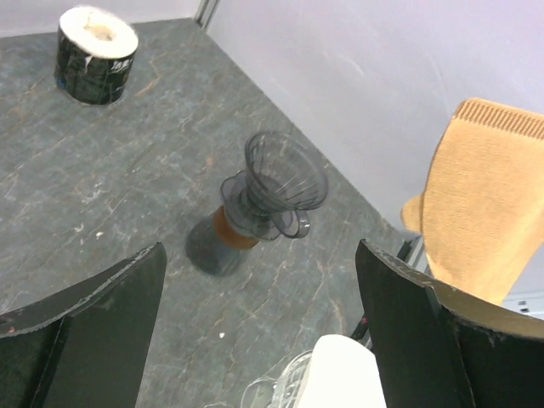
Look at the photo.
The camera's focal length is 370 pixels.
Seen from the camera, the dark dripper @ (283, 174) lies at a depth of 43 centimeters.
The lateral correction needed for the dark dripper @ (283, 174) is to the right.
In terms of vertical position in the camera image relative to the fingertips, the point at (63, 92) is further up.
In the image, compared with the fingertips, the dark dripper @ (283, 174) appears higher.
